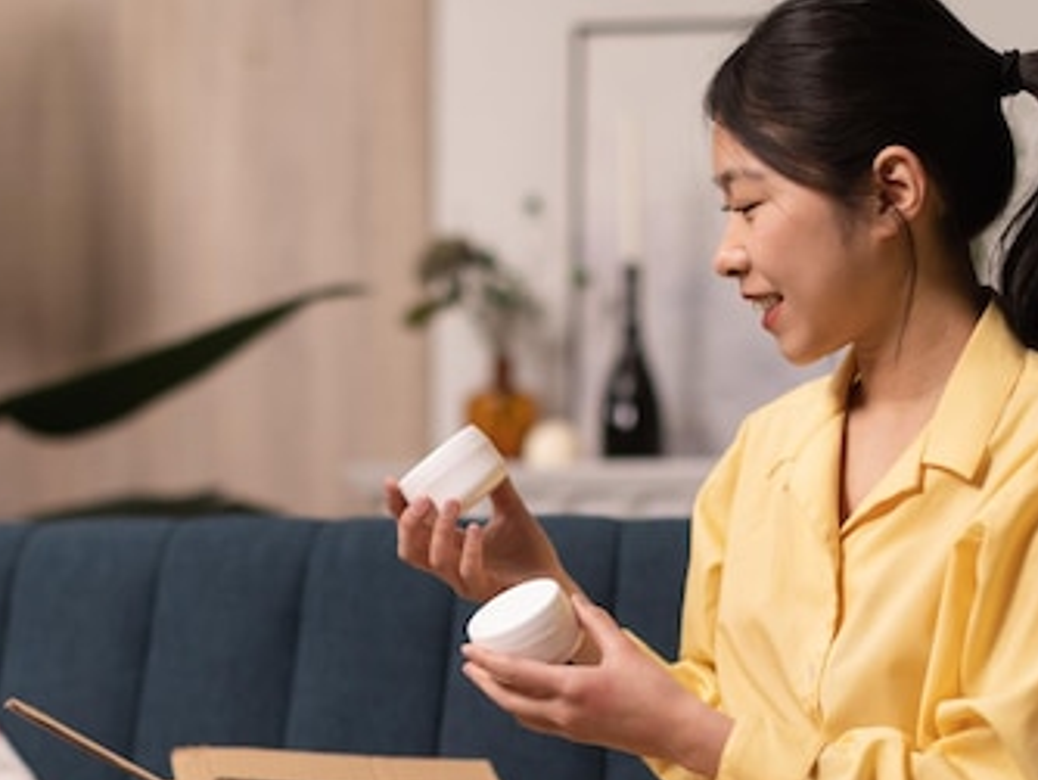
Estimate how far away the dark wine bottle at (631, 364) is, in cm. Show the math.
Edges: (632, 261), (631, 457)
Actual size ~ 32.3 cm
Apparent size = sqrt((632 - 631)**2 + (457 - 261)**2) = 196 px
Focal length ~ 2450 px
Depth = focal length * actual size / apparent size = 2450 * 32.3 / 196 = 403.8 cm
